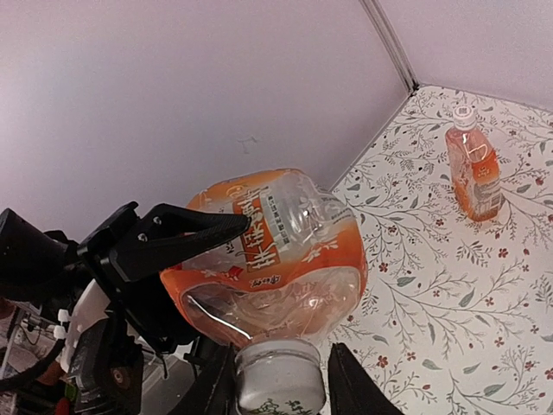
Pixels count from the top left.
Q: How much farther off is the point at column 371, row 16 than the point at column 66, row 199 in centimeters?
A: 13.5 cm
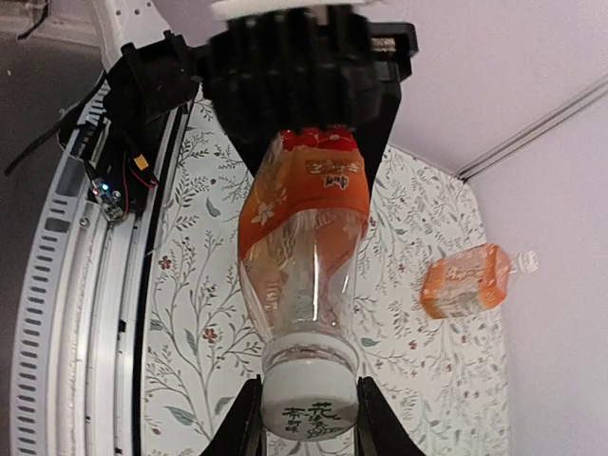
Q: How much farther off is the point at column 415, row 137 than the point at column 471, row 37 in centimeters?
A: 25.5 cm
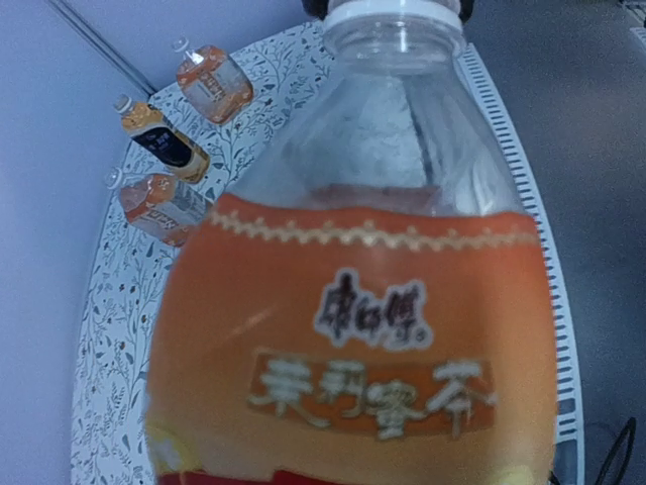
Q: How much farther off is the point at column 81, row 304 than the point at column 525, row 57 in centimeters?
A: 19.9 cm
